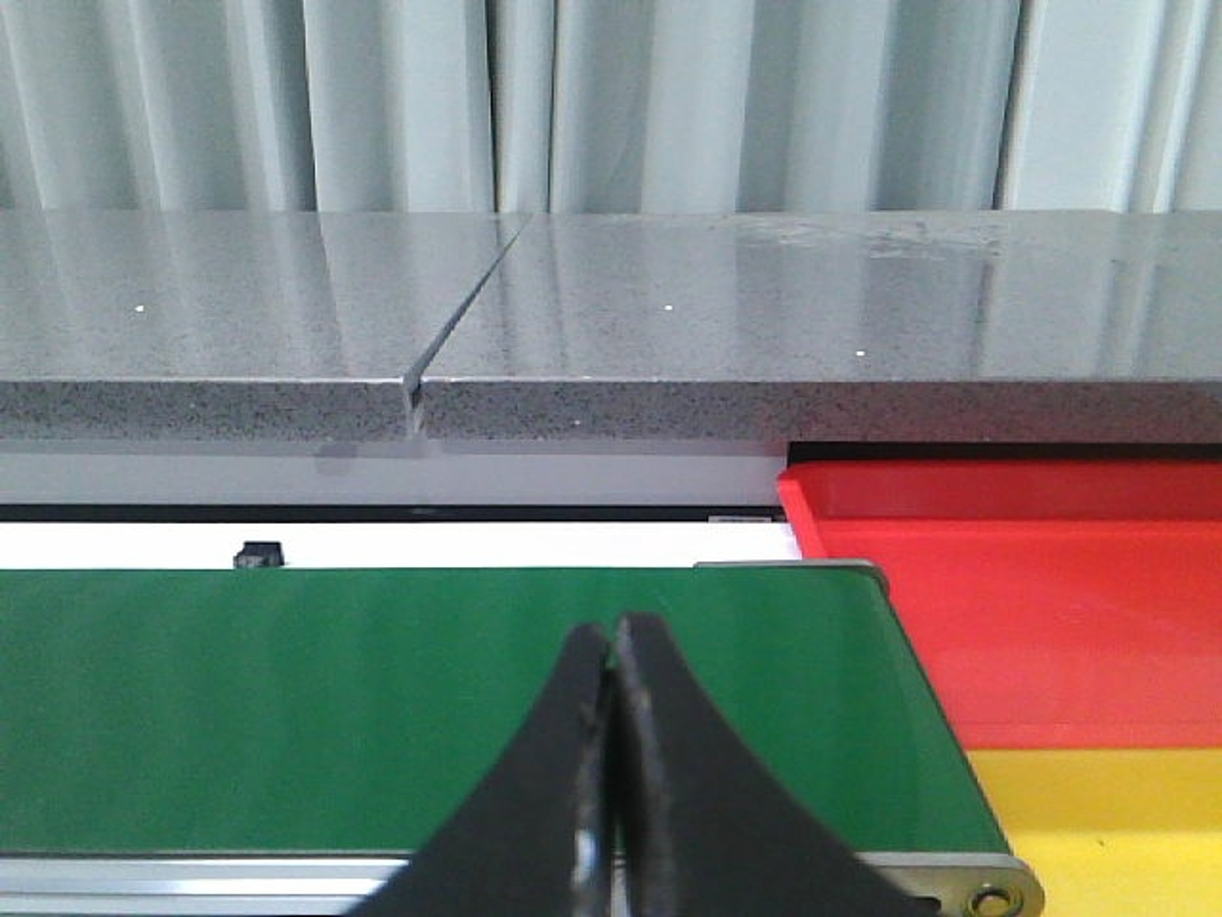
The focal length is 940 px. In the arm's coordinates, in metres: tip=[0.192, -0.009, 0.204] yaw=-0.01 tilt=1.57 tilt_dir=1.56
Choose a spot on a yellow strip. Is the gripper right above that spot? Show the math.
Yellow strip: at (1117, 830)
Going straight down, the gripper lands: below the picture
Gap right in the picture ≈ 0.175 m
Gap up in the picture ≈ 0.176 m
Picture right, in the arm's axes = (cos(yaw), sin(yaw)) = (cos(-0.01), sin(-0.01)) = (1.000, -0.010)
Picture up, in the arm's axes = (-sin(yaw), cos(yaw)) = (0.010, 1.000)
Move = gap right · picture right + gap up · picture up = 0.175 · (1.000, -0.010) + 0.176 · (0.010, 1.000) = (0.177, 0.174) m
Goal = tip + move = (0.192, -0.009) + (0.177, 0.174) = (0.369, 0.165) m
Length of the move = √(0.177² + 0.174²) = 0.248 m
Lined up (within 0.02 m)? 0.248 ≥ 0.02, so no
